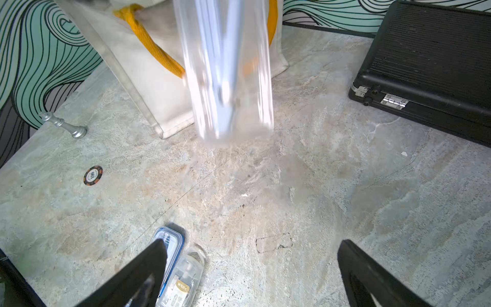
forward gap from the fingertips along the tool axis to the poker chip: 241 mm
forward gap from the fingertips along the tool axis to the black hard case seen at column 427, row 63: 242 mm
lateral correction for the poker chip: Left by 336 mm
pre-approach TCP alignment for the black hard case: Right by 279 mm, up by 83 mm
